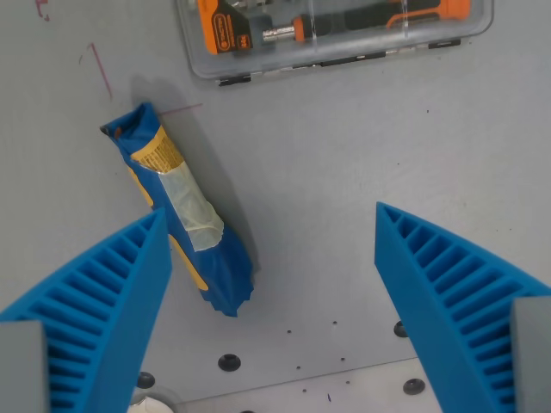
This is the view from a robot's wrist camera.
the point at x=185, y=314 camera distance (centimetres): 38.7
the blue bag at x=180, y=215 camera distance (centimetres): 31.6
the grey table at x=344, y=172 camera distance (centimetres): 34.4
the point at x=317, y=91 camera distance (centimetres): 32.3
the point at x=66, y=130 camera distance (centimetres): 32.9
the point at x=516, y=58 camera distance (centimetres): 31.6
